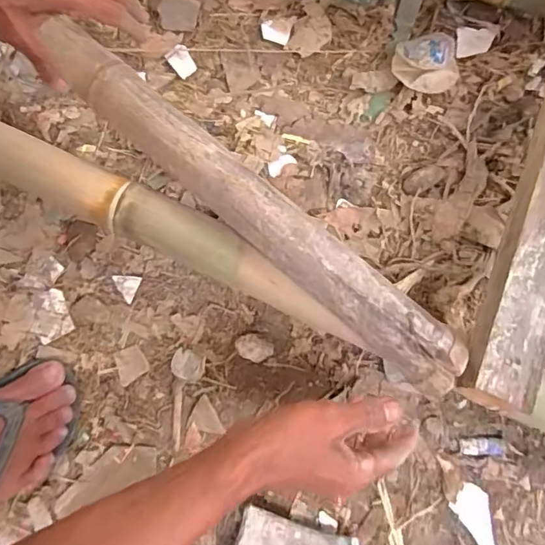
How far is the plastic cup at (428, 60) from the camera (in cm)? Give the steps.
Endpoints: (390, 63), (457, 63)
True span ~ 8.6 cm
Apparent span = 457 - 390 = 67 px
Focal length ~ 500 px
Depth = focal length * true span / apparent span = 500 * 8.6 / 67 = 64.2 cm
